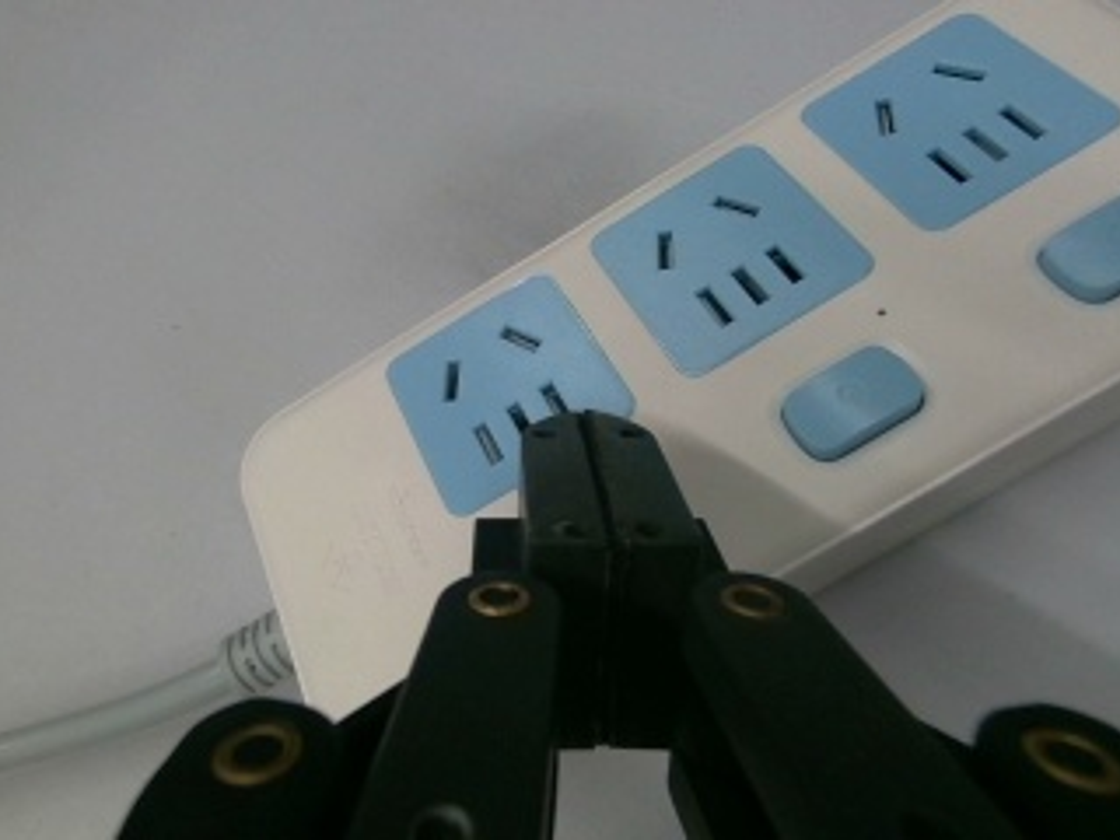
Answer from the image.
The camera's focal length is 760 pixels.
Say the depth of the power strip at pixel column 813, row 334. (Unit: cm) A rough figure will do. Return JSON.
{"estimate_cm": 11}
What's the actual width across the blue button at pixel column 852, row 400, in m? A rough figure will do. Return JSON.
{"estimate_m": 0.01}
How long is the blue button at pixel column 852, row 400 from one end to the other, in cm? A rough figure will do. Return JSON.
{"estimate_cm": 2}
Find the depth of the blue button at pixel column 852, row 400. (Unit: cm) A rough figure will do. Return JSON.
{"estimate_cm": 10}
